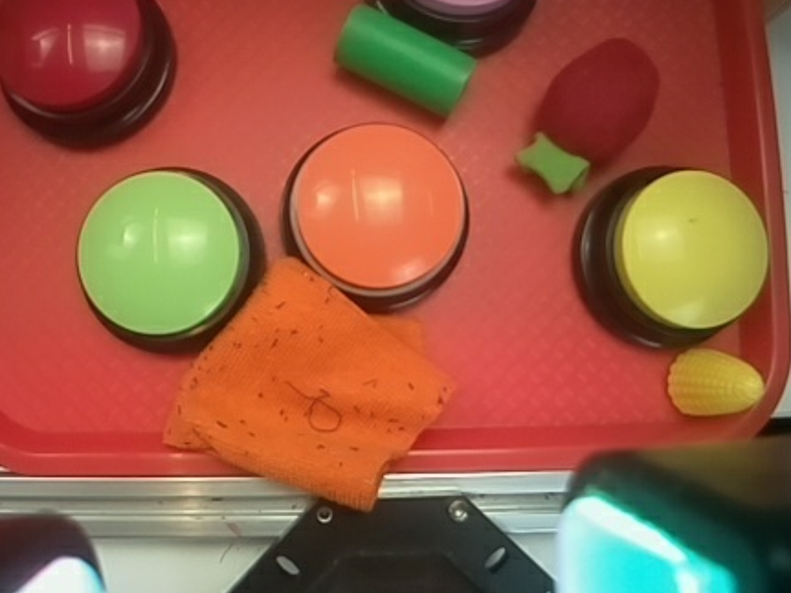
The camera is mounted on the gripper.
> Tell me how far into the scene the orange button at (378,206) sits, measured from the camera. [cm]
26.9 cm.
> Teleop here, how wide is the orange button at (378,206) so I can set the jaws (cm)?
8.2 cm.
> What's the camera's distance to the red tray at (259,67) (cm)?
29.8 cm.
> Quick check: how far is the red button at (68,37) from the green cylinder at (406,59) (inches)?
6.1 in.
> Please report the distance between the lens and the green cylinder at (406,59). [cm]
27.3 cm.
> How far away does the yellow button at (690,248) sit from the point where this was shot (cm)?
26.3 cm.
